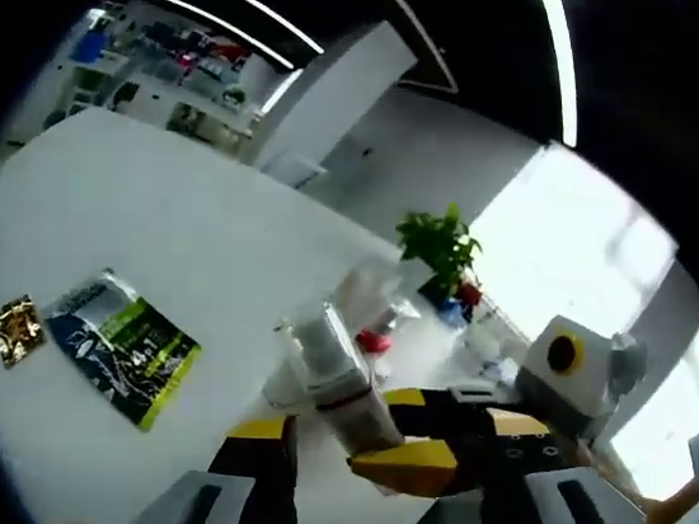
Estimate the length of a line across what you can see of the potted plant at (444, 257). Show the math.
Actual span ~ 34.2 cm
Edge pixels: (421, 212), (460, 287)
Span in the image = sqrt((460 - 421)**2 + (287 - 212)**2) = 85 px
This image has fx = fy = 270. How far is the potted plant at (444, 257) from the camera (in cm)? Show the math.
Distance from the camera = focal length * actual span / span in the image = 270 * 34.2 / 85 = 108.6 cm
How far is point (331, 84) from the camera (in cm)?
195.0
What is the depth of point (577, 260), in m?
1.950
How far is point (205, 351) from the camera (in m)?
0.234
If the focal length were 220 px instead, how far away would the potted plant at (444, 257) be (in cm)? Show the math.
Distance from the camera = focal length * actual span / span in the image = 220 * 34.2 / 85 = 88.5 cm
